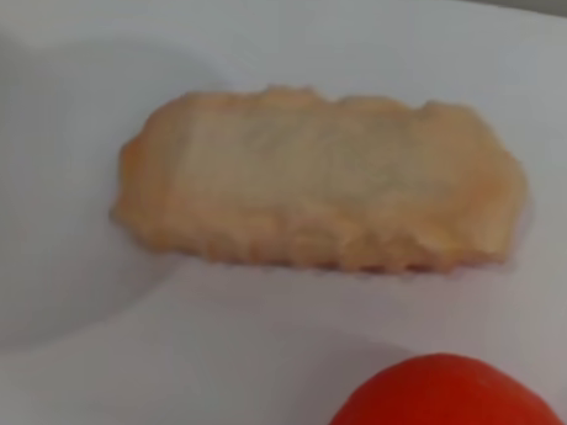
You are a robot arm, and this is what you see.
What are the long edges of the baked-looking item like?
Wavy and crimped
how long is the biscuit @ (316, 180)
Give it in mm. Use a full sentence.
Tip to tip, the biscuit @ (316, 180) measures about 148 millimeters.
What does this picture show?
It shows a long, golden-brown item that looks like a pastry or biscuit on a white surface, with part of a rounded red object below it.
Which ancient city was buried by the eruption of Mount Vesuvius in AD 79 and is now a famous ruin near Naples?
The city was Pompeii.
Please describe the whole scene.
A golden-brown, pastry-like item with uneven edges lies on a plain white surface. Part of a smooth, rounded red object shows at the bottom of the picture, towards the right. The image is a little blurry, and a soft shadow falls across the left side.
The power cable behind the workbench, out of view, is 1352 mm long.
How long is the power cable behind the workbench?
The power cable is 1352 mm long.
